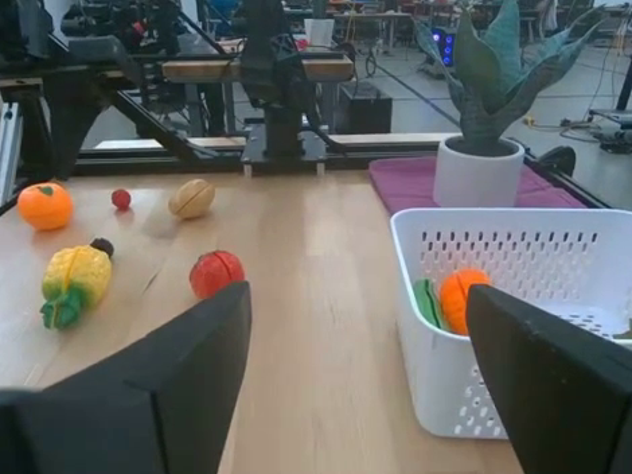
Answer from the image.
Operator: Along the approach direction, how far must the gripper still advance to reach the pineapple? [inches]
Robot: 8.6
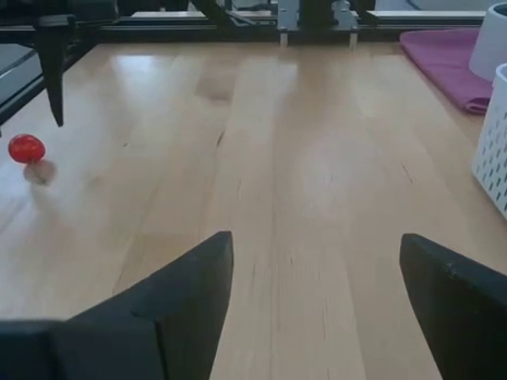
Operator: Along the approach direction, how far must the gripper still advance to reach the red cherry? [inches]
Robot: 7.9
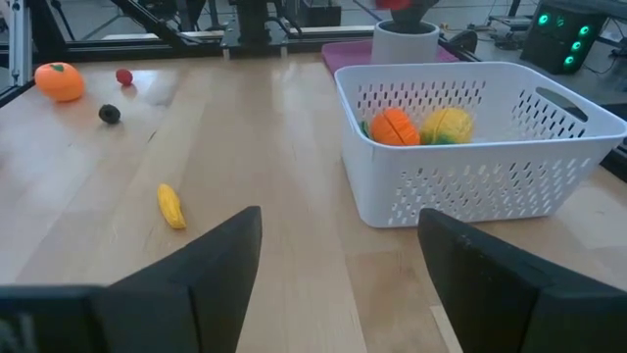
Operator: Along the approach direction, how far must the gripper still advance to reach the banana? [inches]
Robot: 6.4
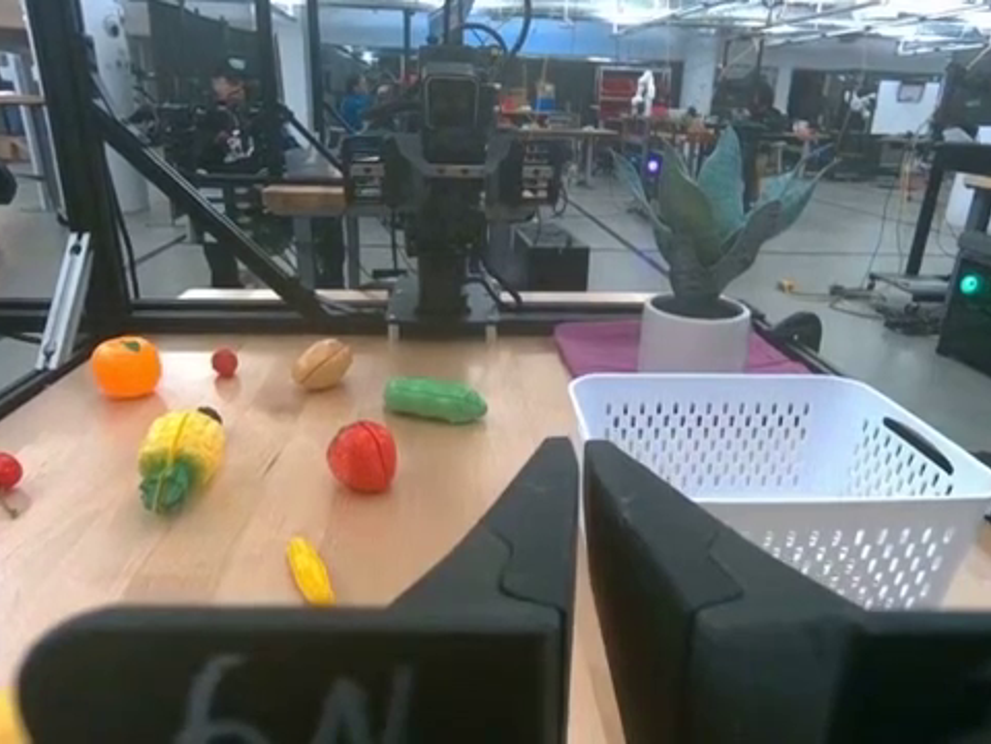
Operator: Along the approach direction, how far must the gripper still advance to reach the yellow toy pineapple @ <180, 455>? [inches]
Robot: 11.1
